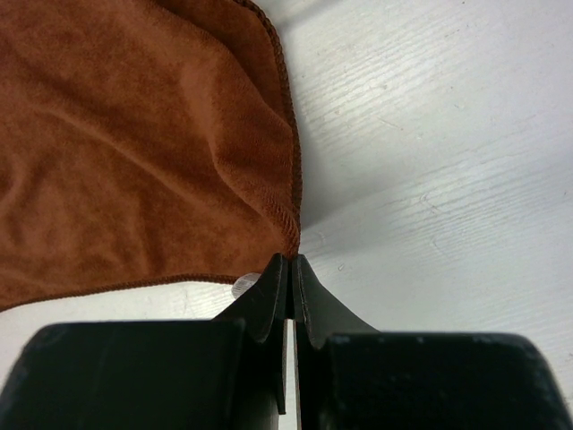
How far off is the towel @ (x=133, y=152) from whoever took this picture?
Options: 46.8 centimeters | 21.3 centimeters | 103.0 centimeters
21.3 centimeters
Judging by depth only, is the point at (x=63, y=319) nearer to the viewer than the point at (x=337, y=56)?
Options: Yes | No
No
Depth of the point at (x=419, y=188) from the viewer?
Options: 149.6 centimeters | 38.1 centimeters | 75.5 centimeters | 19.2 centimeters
19.2 centimeters
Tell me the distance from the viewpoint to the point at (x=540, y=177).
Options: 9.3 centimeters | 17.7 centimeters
17.7 centimeters
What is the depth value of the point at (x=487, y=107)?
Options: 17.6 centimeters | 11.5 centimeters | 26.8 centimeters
17.6 centimeters
